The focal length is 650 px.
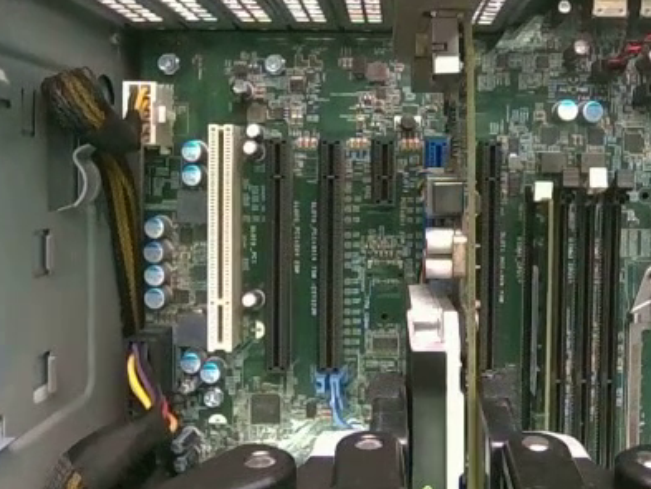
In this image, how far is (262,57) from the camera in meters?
0.254

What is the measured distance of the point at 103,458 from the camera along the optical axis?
8.21 inches

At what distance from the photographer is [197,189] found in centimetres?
25.7

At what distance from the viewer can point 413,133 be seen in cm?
25.0

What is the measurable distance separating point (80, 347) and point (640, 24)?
0.234 meters

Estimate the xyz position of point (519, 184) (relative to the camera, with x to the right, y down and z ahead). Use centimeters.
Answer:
(7.6, -2.3, 24.7)

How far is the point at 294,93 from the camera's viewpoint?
0.254 m

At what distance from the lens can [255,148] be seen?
0.820ft

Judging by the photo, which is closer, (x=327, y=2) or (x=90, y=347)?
(x=327, y=2)

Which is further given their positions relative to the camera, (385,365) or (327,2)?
(385,365)

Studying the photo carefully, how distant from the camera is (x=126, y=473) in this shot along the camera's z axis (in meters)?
0.217

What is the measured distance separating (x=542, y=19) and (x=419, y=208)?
8.7cm

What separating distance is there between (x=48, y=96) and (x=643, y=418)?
0.239m

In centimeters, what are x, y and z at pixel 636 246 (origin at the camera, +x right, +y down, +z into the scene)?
(12.2, 0.1, 24.4)

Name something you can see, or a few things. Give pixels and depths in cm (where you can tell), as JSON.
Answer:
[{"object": "gpu", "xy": [438, 285]}, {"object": "motherboard", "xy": [322, 103], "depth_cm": 25.3}]

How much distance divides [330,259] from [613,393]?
0.123 m

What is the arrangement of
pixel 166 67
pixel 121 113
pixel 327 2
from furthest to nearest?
pixel 166 67 → pixel 121 113 → pixel 327 2

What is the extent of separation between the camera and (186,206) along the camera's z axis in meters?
0.257
